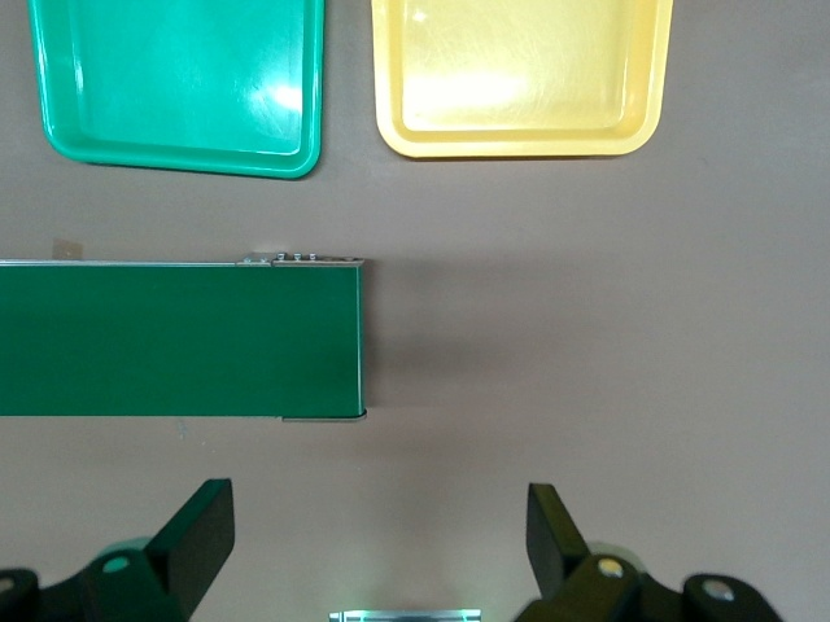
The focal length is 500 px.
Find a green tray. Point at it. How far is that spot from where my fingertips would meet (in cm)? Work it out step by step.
Where the fingertips would meet: at (385, 495), depth ≈ 16.4 cm
Green tray: at (191, 84), depth ≈ 47.2 cm
Ahead = object depth - fingertip depth = 47.2 - 16.4 = 30.8 cm
Right of the fingertips ≈ -20.4 cm
Down from the fingertips ≈ -27.6 cm
Total distance = sqrt(ahead^2 + right^2 + down^2) = sqrt(30.8^2 + (-20.4)^2 + (-27.6)^2) = 46.1 cm
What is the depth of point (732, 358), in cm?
56.1
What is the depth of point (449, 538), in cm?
61.8
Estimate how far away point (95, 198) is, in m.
0.50
